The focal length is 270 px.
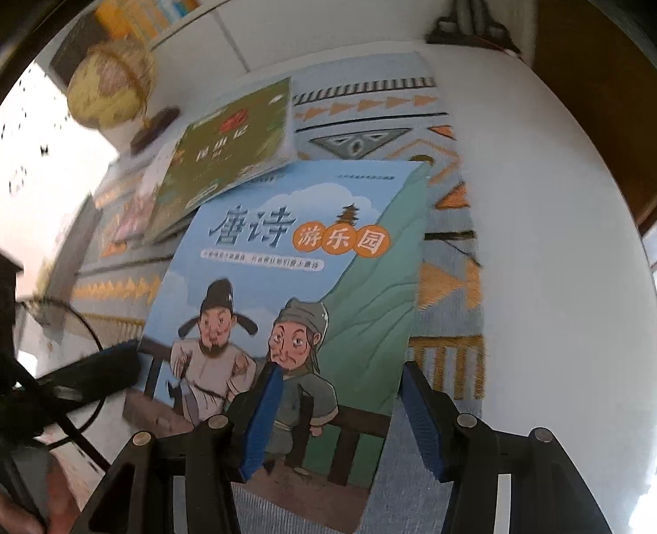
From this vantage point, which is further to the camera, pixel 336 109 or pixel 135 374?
pixel 336 109

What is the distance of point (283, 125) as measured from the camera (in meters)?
0.22

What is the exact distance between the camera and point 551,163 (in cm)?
14.1

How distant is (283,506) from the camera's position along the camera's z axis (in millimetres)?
96

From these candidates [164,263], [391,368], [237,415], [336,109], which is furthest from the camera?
[336,109]

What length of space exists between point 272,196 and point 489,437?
18.0cm

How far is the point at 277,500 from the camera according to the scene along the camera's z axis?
0.10 metres

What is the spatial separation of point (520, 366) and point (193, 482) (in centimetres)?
13.6

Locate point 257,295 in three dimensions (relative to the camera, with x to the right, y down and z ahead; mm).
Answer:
(-40, 15, 148)

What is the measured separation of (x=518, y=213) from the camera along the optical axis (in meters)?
0.13

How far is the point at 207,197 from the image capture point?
0.20 meters

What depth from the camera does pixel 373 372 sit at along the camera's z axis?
116mm

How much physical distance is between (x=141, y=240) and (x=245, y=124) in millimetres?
159

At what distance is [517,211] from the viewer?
13.3 cm

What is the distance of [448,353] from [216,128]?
0.32 m

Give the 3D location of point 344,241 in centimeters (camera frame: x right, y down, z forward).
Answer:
(0.9, -1.4, 15.1)

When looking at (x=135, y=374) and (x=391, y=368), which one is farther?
(x=135, y=374)

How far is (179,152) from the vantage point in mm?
281

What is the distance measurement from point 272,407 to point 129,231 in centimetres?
28.5

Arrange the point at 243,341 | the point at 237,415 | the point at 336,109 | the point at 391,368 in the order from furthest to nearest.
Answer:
the point at 336,109, the point at 243,341, the point at 391,368, the point at 237,415

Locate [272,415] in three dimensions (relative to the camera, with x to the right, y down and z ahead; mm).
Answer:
(-22, 55, 89)

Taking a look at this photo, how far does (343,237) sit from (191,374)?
0.395 feet

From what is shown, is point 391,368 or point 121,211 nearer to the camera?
point 391,368
